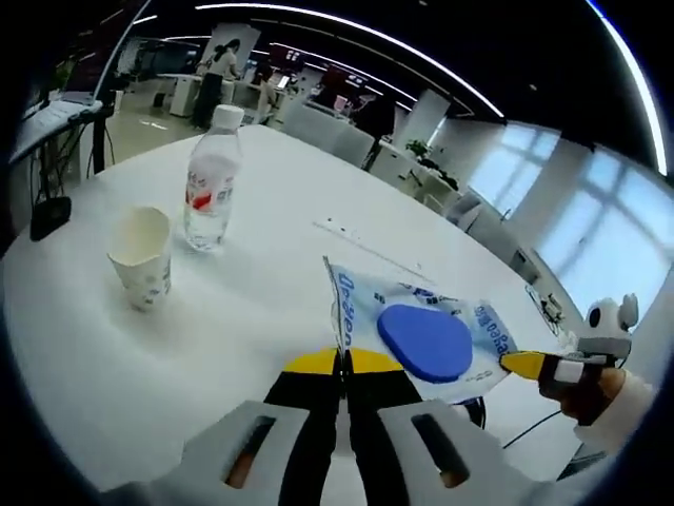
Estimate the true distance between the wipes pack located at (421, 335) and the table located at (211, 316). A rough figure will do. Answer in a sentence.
The actual distance between the wipes pack located at (421, 335) and the table located at (211, 316) is close to 202 millimetres.
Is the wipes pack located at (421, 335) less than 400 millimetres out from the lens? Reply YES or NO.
YES
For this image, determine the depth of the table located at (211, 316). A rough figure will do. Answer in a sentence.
The table located at (211, 316) appears at a camera distance of 194 millimetres.
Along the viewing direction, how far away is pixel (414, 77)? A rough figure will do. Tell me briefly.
Measured from the camera, pixel (414, 77) is 4234 millimetres away.
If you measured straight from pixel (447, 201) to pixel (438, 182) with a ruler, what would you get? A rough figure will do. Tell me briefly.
Straight-line distance, pixel (447, 201) to pixel (438, 182): 425 millimetres.
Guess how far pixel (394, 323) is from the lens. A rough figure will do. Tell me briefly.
The camera depth at pixel (394, 323) is 161 millimetres.
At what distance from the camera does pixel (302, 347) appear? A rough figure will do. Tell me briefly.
The depth of pixel (302, 347) is 222 millimetres.
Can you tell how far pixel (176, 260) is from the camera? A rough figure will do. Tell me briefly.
The distance between the lens and pixel (176, 260) is 215 millimetres.
